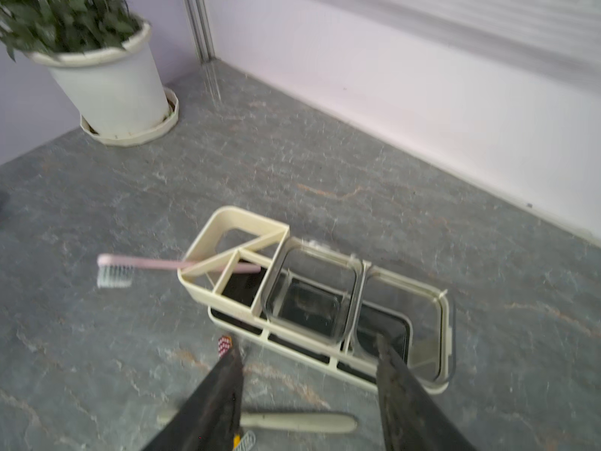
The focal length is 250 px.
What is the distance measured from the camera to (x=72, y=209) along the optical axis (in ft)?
1.24

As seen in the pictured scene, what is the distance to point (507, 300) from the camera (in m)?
0.33

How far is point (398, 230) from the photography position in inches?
15.01

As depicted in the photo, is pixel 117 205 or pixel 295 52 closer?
pixel 117 205

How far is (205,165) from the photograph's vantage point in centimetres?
43.7

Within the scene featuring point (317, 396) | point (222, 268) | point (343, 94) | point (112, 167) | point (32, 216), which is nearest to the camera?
point (222, 268)

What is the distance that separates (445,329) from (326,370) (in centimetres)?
12.5

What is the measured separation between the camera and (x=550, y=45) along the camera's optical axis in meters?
0.30

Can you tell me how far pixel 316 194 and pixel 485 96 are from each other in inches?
11.33

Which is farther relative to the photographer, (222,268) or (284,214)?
(284,214)

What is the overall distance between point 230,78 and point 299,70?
0.17 metres

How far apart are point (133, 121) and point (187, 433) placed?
0.49 m

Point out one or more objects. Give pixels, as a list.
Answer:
- pink toothbrush (164, 265)

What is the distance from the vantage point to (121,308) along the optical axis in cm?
30.5

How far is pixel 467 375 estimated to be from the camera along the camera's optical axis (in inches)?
11.06

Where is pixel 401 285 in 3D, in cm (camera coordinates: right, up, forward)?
(9.5, -5.2, 23.5)

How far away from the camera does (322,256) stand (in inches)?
9.75

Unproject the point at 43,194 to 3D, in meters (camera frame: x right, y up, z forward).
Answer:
(-0.385, 0.044, 0.389)
